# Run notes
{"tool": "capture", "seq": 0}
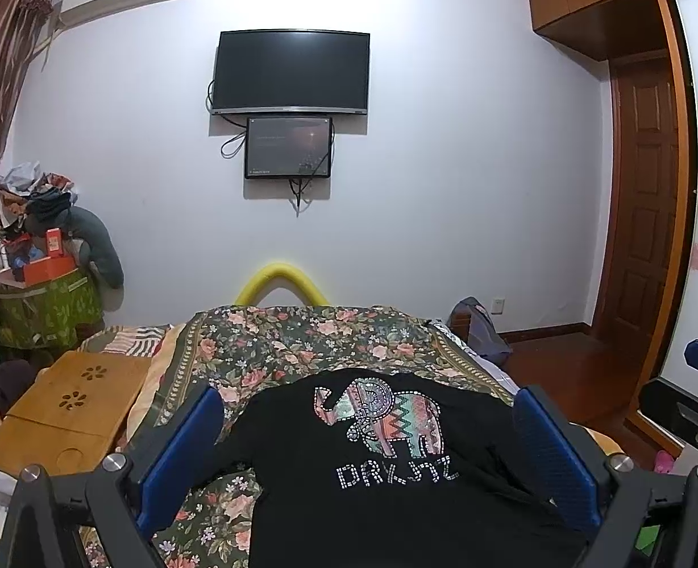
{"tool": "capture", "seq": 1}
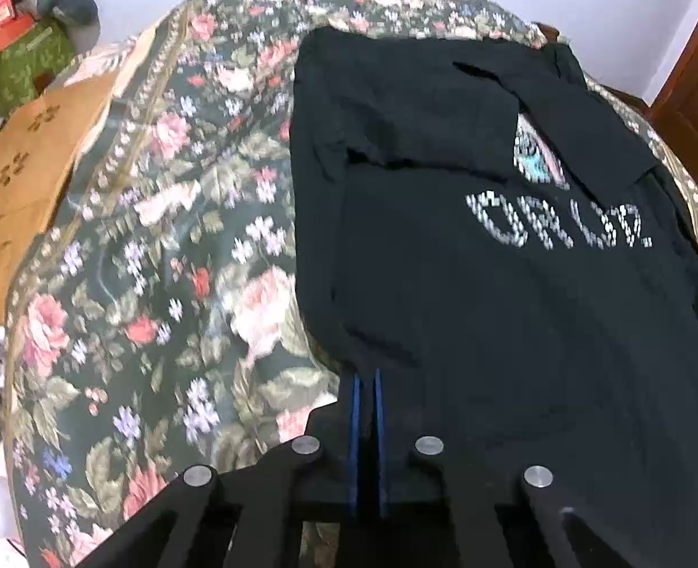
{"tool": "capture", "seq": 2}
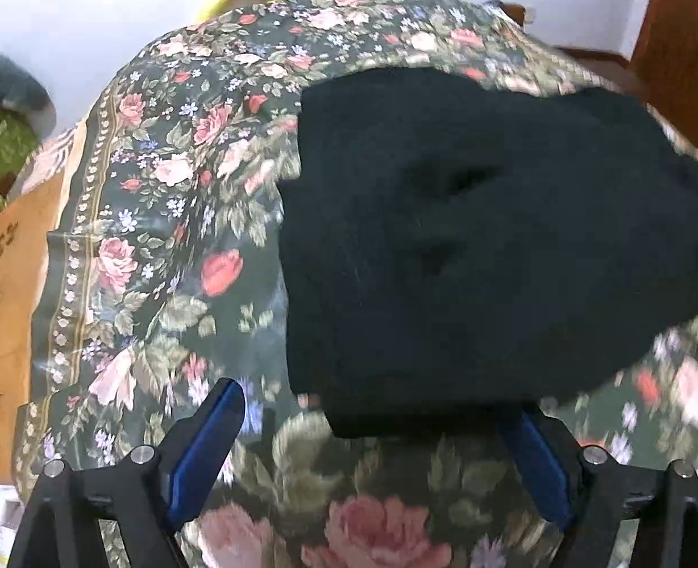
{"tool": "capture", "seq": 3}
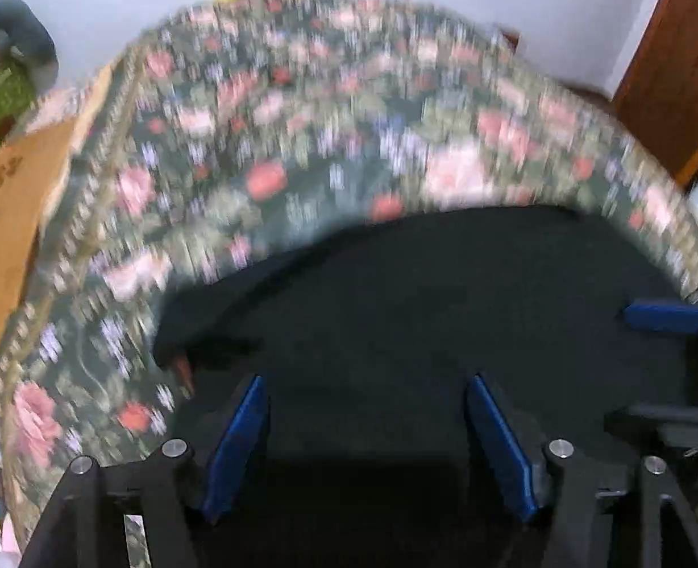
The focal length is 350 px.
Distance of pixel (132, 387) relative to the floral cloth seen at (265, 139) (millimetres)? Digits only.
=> 202
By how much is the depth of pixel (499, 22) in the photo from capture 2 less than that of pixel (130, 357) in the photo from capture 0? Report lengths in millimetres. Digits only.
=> 400
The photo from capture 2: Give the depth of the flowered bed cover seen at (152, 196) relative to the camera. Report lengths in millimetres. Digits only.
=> 332
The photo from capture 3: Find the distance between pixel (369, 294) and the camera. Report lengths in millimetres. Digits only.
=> 146
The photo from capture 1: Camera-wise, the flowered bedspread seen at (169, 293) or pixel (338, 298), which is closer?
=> pixel (338, 298)
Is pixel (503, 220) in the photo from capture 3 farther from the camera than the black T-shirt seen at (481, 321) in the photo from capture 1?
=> Yes.
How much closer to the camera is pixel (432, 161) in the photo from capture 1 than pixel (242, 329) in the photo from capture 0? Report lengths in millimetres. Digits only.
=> 705
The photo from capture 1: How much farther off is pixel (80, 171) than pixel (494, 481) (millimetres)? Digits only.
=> 192
